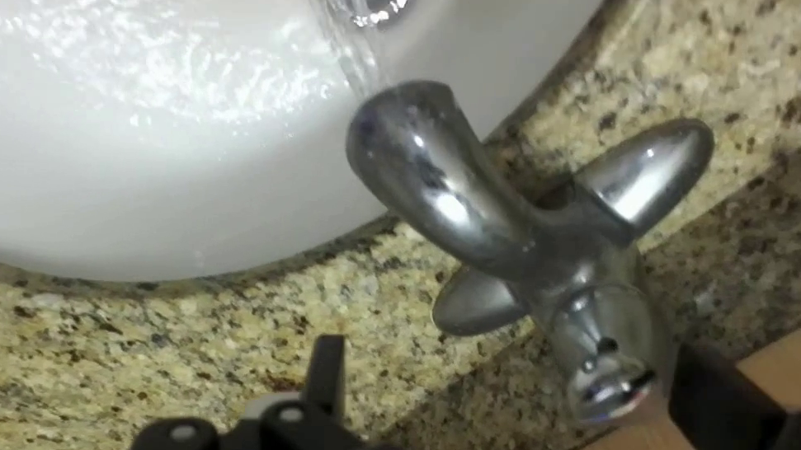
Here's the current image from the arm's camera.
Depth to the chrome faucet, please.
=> 23.6 cm
